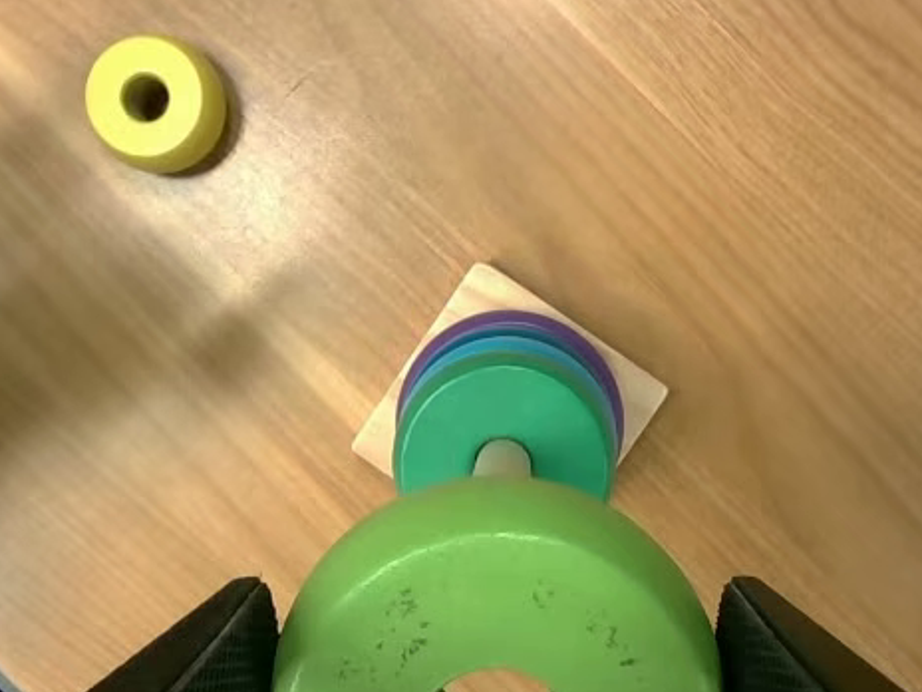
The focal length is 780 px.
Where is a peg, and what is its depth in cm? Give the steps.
Location: (501, 456)
Edge pixels: (478, 456), (530, 459)
Size in pixels = sqrt((530 - 478)^2 + (459 - 456)^2) = 52 px
True size ≈ 1.4 cm
Distance = focal length * true size / size in pixels = 780 * 1.4 / 52 = 21.0 cm
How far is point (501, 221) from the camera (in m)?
0.293
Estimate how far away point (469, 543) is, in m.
0.083
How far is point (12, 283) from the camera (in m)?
0.299
